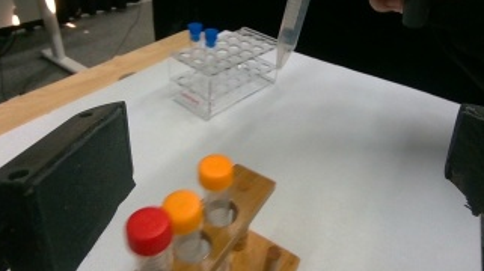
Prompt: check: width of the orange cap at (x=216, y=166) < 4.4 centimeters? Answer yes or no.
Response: Yes

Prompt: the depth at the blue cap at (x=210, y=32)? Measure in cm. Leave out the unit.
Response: 39.7

